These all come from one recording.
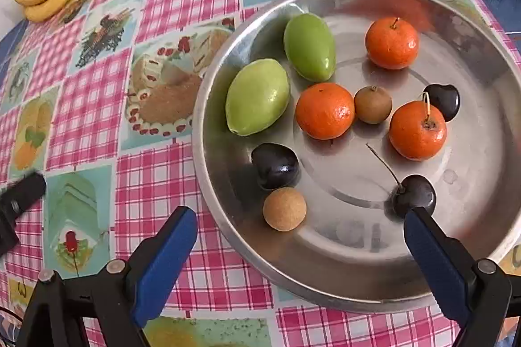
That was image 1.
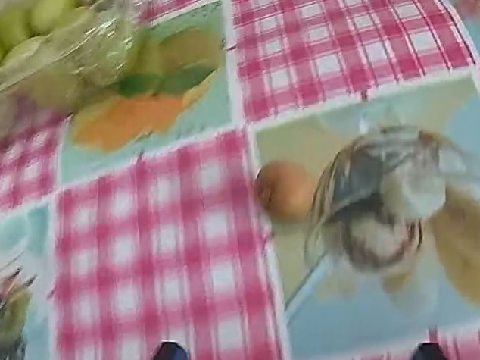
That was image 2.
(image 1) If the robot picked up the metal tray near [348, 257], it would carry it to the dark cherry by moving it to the right in the frame.
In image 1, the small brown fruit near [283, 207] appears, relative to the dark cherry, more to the left.
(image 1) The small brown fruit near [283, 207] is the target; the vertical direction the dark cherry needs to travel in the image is down.
